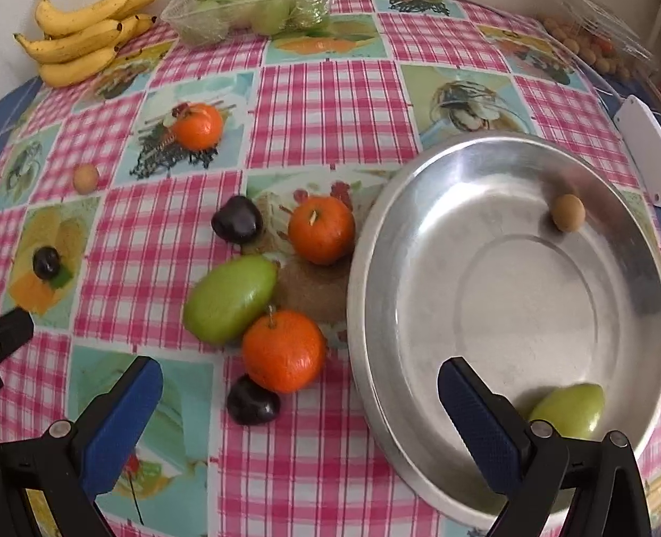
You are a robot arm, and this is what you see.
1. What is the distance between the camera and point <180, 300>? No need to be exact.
about 18 cm
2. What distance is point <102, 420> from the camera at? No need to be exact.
about 6 cm
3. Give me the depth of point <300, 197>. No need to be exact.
about 20 cm
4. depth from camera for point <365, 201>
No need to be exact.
about 20 cm
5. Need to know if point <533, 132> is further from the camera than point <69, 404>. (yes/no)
yes
